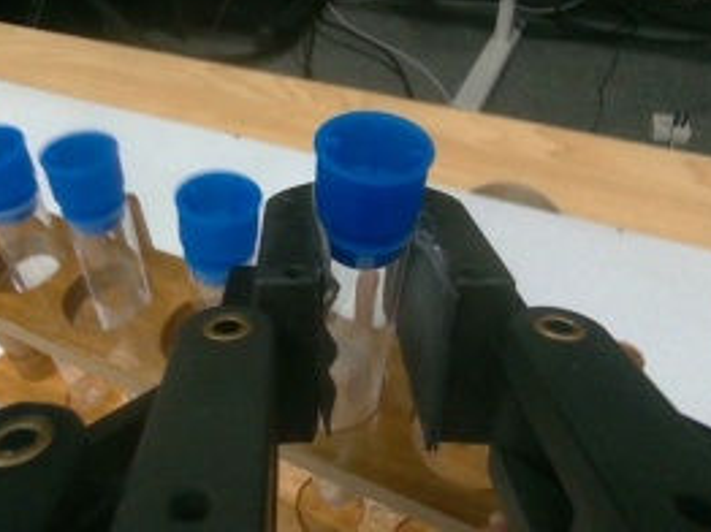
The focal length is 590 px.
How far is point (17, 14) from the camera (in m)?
1.461
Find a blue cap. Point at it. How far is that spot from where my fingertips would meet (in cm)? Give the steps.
Where the fingertips would meet: at (346, 239), depth ~ 11.2 cm
Blue cap: at (375, 147), depth ~ 6.9 cm
Ahead = object depth - fingertip depth = 6.9 - 11.2 = -4.3 cm
Right of the fingertips ~ 0.0 cm
Down from the fingertips ~ -1.3 cm
Distance = sqrt(ahead**2 + right**2 + down**2) = sqrt((-4.3)**2 + 0.0**2 + (-1.3)**2) = 4.5 cm
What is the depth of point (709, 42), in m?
1.571
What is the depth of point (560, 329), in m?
0.069
